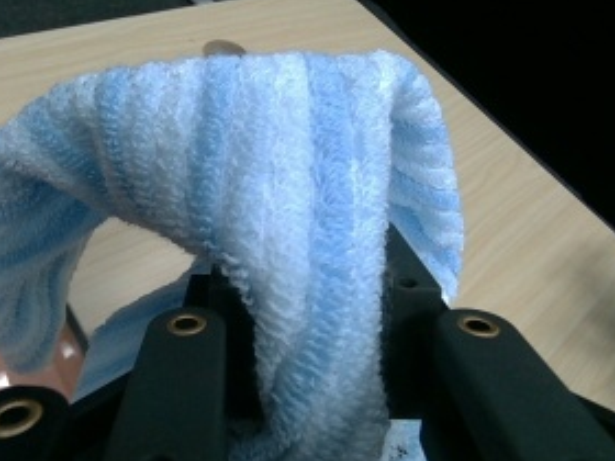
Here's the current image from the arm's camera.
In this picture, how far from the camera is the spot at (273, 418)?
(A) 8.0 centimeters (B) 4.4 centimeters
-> A
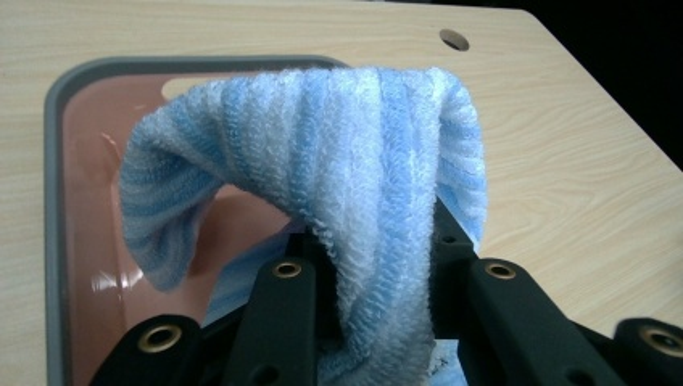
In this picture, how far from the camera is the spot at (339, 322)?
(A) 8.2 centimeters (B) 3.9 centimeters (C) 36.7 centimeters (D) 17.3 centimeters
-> A
